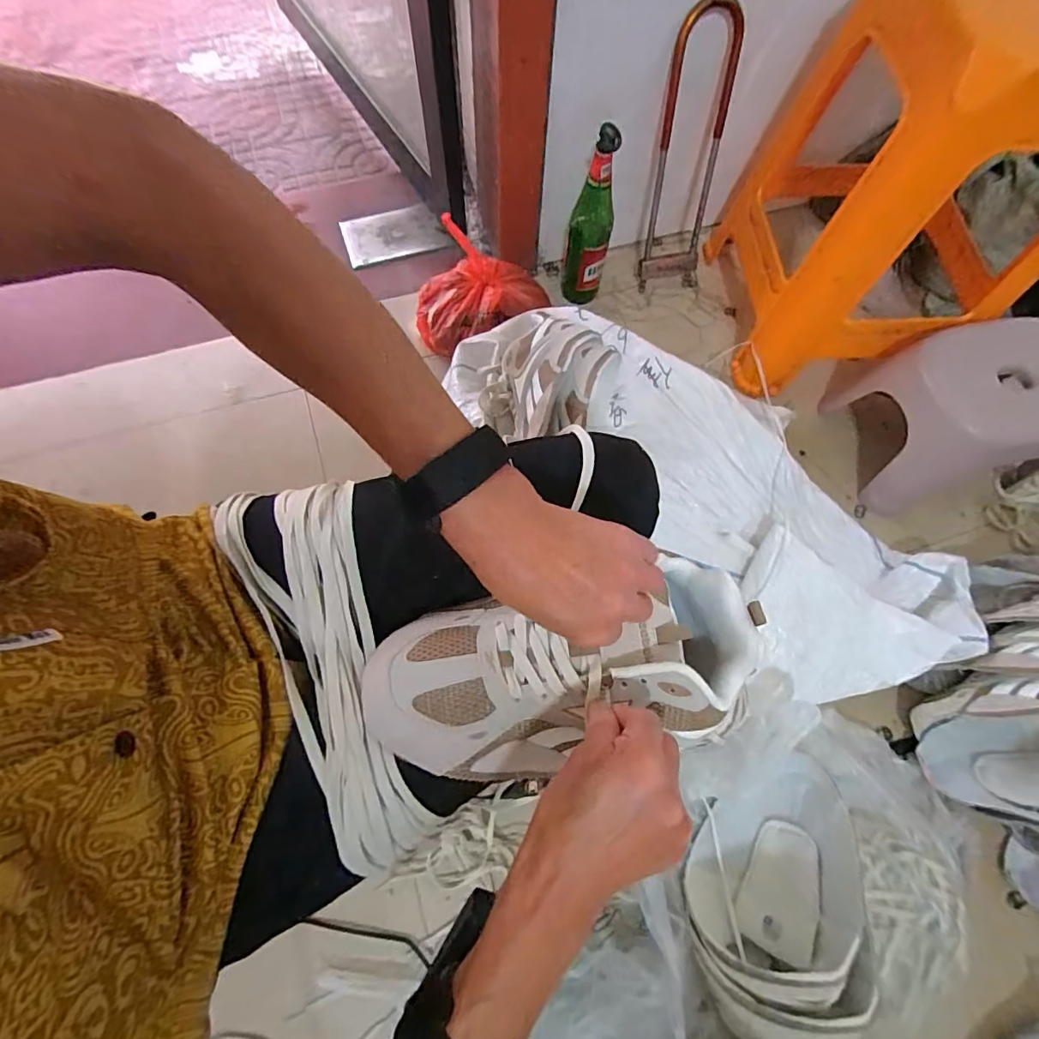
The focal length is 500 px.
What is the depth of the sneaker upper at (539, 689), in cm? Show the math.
Endpoints: (366, 723), (761, 623)
Real size ≈ 27.9 cm
Apparent size = √((761 - 366)² + (723 - 623)²) = 407 px
Depth = focal length × real size / apparent size = 500 × 27.9 / 407 = 34.3 cm
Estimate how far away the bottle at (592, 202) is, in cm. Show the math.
Endpoints: (611, 122), (574, 304)
Real size ≈ 30.8 cm
Apparent size = √((611 - 574)² + (304 - 122)²) = 186 px
Depth = focal length × real size / apparent size = 500 × 30.8 / 186 = 82.8 cm
